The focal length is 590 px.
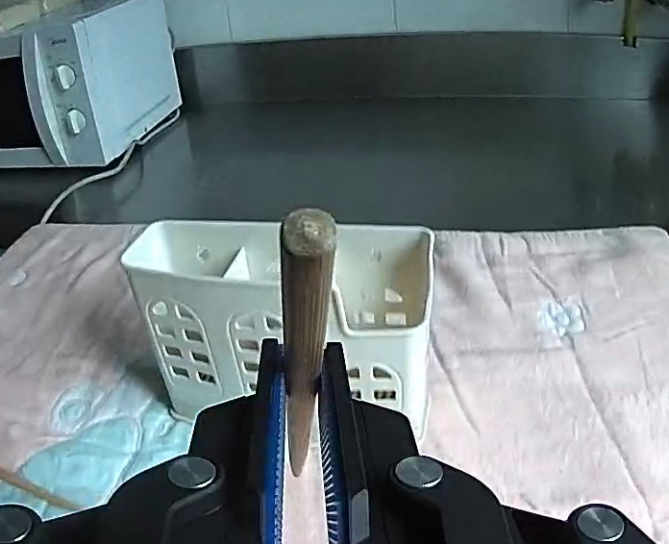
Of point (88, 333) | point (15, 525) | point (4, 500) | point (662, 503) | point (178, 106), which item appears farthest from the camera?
point (178, 106)

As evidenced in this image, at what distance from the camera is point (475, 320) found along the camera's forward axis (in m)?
0.508

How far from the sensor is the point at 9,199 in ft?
2.843

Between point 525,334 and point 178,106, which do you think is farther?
point 178,106

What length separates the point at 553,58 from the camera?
1004 mm

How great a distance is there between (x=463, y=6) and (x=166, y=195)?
2.106ft

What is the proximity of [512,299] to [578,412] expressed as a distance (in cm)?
14.6

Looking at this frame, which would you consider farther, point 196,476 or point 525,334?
point 525,334

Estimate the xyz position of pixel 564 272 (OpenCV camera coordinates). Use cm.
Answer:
(22.5, 0.4, 55.1)

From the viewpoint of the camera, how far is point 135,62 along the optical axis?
93.7 centimetres

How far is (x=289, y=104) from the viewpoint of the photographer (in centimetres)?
110.4

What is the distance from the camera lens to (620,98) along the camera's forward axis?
101.1 cm

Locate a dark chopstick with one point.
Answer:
(305,307)

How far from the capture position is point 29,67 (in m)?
0.798

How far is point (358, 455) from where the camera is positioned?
0.084 meters

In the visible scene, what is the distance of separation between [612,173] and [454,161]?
23.0 centimetres

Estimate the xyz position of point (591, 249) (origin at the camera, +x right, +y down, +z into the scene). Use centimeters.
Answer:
(26.9, -1.9, 57.8)

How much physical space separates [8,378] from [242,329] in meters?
0.277
